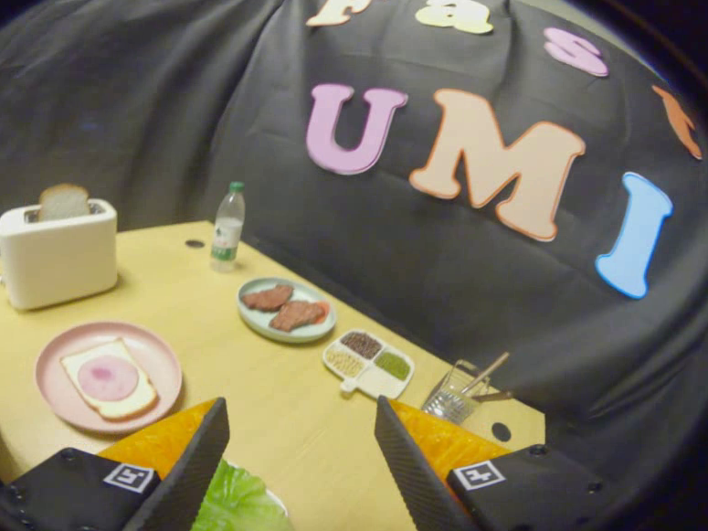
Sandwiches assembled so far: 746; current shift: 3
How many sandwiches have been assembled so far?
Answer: 746 sandwiches
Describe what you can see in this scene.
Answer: A yellow table is set with food, including a pink plate holding bread with a round pink slice, a plate of meat, a divided dish and some leafy greens. A white toaster with bread in it and a clear bottle stand further back. Behind the table hangs a dark cloth with large colourful letters on it, and two gripper fingers reach in from the bottom.
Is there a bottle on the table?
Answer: Yes, a clear bottle with a green cap is standing on the table.
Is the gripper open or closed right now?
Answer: It is open.
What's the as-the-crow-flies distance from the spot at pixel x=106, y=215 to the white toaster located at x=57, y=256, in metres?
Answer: 0.125 m
